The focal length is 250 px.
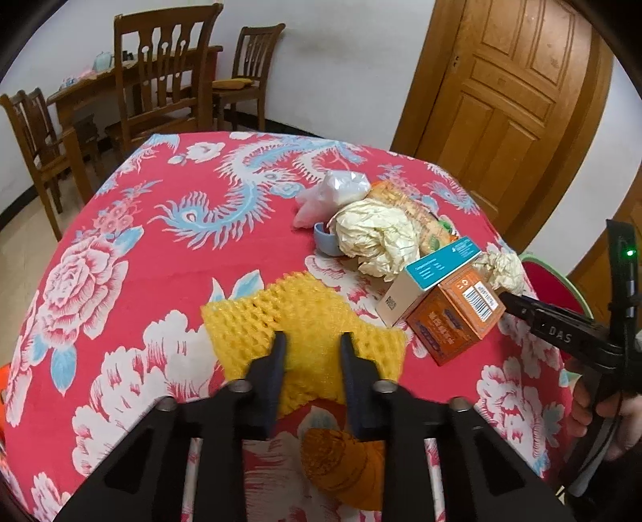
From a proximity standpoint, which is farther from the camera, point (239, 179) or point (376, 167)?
point (376, 167)

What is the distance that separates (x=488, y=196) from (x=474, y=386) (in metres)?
1.55

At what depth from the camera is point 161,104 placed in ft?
2.08

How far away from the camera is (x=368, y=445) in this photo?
0.326 feet

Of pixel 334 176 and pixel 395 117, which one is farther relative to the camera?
pixel 395 117

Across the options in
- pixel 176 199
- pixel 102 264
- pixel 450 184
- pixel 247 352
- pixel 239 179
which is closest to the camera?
pixel 247 352

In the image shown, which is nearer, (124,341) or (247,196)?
(124,341)

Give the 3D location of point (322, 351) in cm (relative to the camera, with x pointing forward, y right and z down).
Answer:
(12.1, 0.4, 3.9)

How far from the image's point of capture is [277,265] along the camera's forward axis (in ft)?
0.61

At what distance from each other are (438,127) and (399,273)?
1.56 metres

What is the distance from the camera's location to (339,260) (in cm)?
20.1

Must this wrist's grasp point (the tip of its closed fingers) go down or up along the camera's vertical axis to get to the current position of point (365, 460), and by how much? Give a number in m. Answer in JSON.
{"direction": "down", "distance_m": 0.053}

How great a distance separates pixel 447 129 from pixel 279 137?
53.57 inches

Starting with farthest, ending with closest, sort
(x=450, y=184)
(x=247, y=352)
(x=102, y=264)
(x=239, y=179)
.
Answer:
(x=450, y=184) → (x=239, y=179) → (x=102, y=264) → (x=247, y=352)

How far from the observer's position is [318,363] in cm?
11.9

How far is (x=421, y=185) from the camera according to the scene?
13.01 inches

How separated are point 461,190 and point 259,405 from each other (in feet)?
1.40

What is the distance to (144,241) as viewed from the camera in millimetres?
179

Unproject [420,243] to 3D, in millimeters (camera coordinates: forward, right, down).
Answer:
(203, 92, -28)

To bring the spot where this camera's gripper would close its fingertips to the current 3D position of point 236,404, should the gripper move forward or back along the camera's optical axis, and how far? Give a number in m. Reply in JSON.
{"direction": "back", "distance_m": 0.063}

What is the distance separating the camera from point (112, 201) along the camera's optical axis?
20.5 centimetres

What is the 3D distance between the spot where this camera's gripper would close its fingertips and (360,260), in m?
0.07

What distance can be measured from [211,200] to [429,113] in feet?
4.98

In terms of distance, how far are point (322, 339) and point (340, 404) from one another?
4.4cm

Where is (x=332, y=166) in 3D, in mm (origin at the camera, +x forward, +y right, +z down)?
(310, 22, -145)

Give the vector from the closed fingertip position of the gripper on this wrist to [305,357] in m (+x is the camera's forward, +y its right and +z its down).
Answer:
(-0.010, -0.005, 0.007)

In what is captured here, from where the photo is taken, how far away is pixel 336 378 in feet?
0.39
